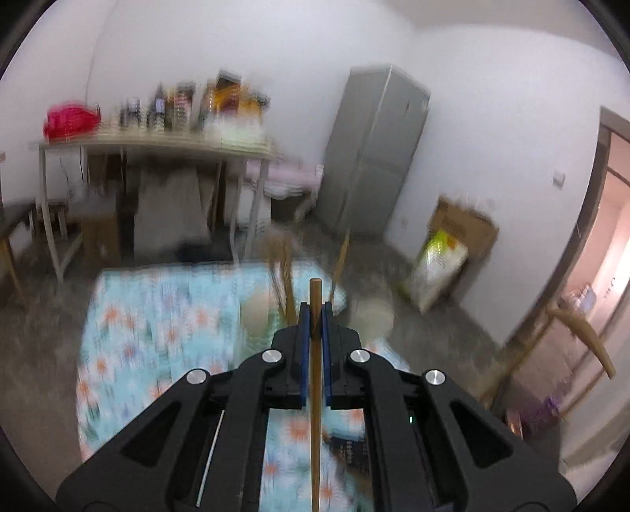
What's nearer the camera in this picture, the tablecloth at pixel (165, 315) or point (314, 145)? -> The tablecloth at pixel (165, 315).
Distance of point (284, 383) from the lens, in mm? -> 68 mm.
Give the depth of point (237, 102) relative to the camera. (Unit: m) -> 1.161 m.
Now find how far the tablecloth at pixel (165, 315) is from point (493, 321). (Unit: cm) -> 201.9 cm.
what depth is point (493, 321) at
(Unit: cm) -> 145.0 cm.
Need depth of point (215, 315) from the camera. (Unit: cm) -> 39.3 cm.
